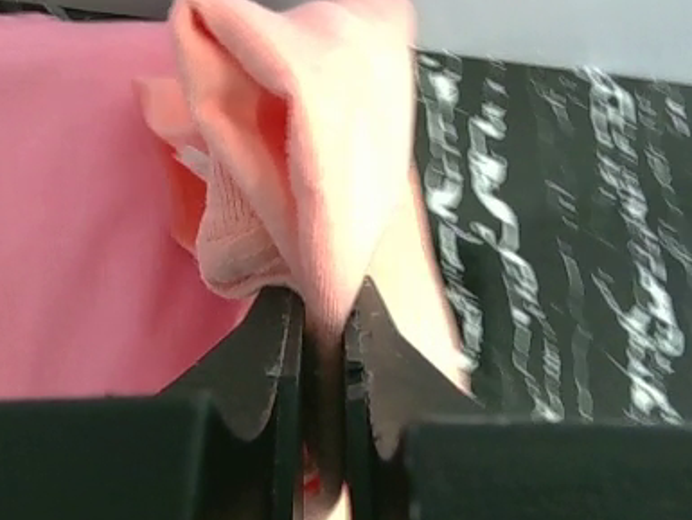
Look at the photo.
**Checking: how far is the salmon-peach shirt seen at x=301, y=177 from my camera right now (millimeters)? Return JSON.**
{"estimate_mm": 110}

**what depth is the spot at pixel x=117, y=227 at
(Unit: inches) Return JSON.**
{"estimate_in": 10.0}

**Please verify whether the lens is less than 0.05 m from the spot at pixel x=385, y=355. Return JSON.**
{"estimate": false}

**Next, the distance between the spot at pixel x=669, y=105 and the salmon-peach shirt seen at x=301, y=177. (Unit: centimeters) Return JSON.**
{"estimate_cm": 54.9}

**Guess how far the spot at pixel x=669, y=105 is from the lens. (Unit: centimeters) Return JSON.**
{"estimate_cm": 57.1}

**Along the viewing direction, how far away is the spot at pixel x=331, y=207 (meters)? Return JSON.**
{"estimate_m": 0.112}

